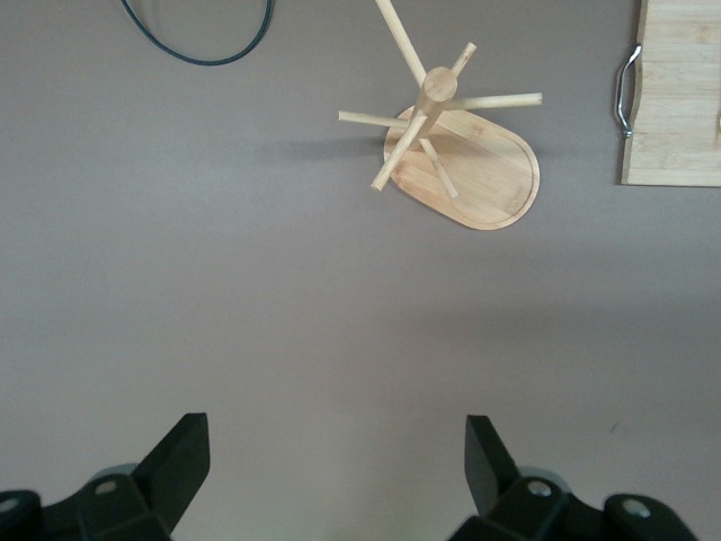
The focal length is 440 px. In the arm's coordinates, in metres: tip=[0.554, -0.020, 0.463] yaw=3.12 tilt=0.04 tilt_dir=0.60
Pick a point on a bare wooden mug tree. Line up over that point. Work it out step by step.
Bare wooden mug tree: at (439, 83)
Where the gripper would land: (368, 282)
Gap right in the picture ≈ 0.062 m
Gap up in the picture ≈ 0.180 m
Picture right, in the arm's axes = (cos(yaw), sin(yaw)) = (cos(3.12), sin(3.12)) = (-1.000, 0.022)
Picture up, in the arm's axes = (-sin(yaw), cos(yaw)) = (-0.022, -1.000)
Move = gap right · picture right + gap up · picture up = 0.062 · (-1.000, 0.022) + 0.180 · (-0.022, -1.000) = (-0.066, -0.179) m
Goal = tip + move = (0.554, -0.020) + (-0.066, -0.179) = (0.488, -0.199) m
Distance to move = √((-0.066)² + (-0.179)²) = 0.191 m
Lined up to begin with (within 0.02 m)? 0.191 ≥ 0.02, so no
